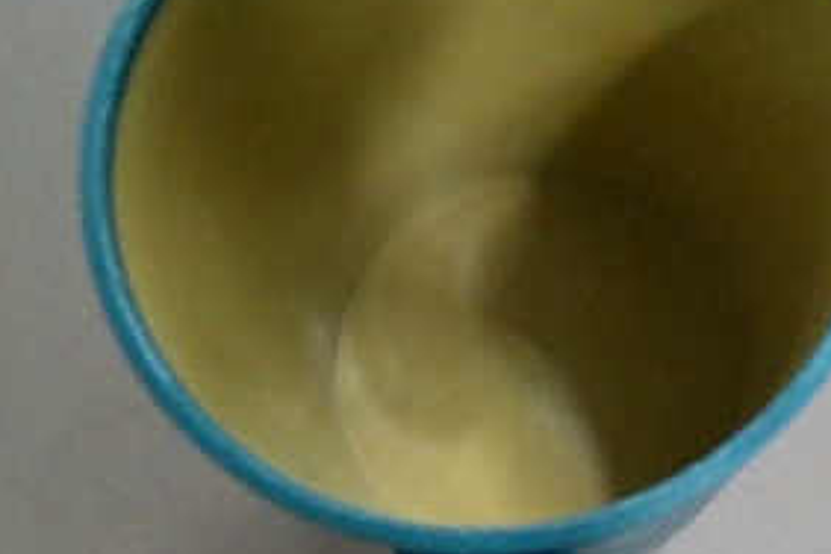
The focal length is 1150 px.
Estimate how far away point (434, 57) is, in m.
0.16
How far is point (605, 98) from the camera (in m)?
0.17
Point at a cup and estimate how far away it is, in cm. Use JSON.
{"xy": [496, 134], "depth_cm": 19.0}
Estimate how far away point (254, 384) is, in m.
0.15
